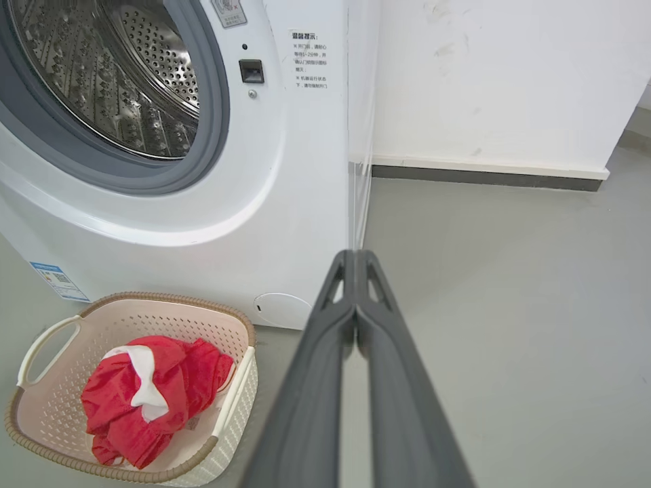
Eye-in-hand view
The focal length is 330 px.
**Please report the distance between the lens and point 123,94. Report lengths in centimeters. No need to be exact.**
~73 cm

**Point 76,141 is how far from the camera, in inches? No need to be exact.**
~20 in

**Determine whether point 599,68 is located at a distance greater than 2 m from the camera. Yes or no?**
no

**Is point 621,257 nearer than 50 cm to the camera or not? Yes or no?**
no

